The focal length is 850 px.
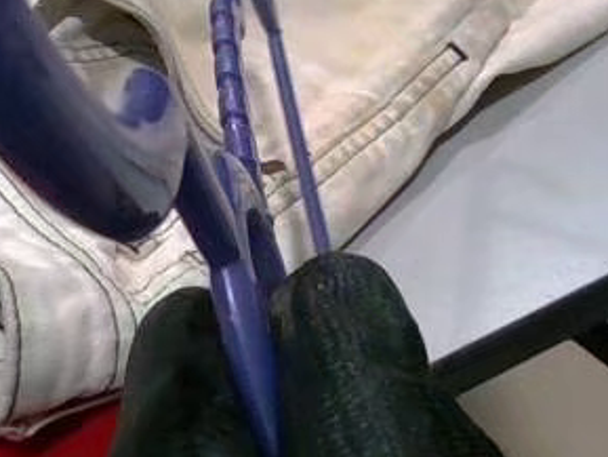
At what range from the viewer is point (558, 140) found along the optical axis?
30.1cm

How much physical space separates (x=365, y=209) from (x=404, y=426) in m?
0.199

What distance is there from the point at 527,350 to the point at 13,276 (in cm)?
13.6

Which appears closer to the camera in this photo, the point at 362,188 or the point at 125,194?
the point at 125,194

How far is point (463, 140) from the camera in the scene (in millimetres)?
299

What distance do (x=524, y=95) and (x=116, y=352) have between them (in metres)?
0.201

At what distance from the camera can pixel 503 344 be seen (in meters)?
0.229

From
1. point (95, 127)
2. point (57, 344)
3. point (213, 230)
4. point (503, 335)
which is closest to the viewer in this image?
point (95, 127)

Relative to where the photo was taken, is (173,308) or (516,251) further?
(516,251)

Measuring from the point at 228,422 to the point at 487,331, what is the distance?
0.555ft

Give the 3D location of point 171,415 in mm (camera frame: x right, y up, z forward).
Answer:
(-10, -15, 65)

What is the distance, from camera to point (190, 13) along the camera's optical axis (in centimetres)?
27.8

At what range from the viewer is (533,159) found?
0.291 m

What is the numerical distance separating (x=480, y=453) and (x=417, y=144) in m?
0.225

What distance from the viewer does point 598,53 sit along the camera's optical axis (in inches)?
13.66

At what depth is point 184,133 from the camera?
0.231 feet

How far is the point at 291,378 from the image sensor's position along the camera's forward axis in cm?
7.0

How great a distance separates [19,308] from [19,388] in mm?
16

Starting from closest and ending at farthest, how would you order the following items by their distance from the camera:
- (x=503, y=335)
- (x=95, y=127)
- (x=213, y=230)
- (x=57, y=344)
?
1. (x=95, y=127)
2. (x=213, y=230)
3. (x=57, y=344)
4. (x=503, y=335)

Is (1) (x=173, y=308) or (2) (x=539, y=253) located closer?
(1) (x=173, y=308)

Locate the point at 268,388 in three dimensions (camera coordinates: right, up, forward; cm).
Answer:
(-0.3, -1.3, 7.1)

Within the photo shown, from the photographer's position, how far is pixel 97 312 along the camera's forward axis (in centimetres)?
18.1

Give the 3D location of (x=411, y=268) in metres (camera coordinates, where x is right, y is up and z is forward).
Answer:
(0.029, -0.011, 0.244)
